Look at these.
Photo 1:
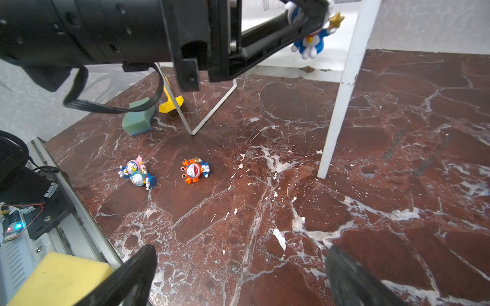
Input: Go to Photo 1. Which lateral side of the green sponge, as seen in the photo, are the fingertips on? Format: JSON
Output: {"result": "right"}
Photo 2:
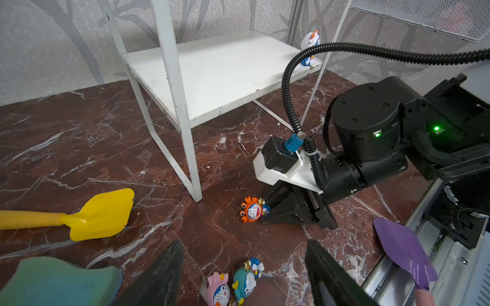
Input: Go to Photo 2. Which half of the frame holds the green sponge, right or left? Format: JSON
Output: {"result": "left"}
